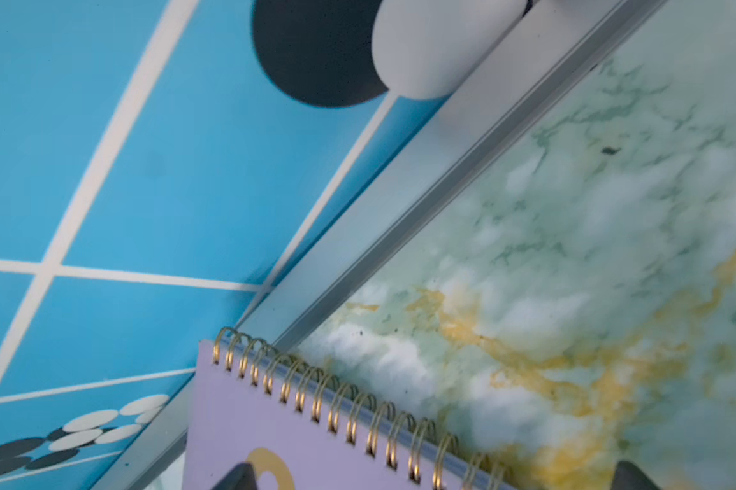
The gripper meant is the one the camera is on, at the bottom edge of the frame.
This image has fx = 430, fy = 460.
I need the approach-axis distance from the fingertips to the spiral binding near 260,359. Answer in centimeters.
6.5
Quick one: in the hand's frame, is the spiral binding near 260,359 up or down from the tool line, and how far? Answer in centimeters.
2.2 down
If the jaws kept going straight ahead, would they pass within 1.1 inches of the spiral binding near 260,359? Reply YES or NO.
NO
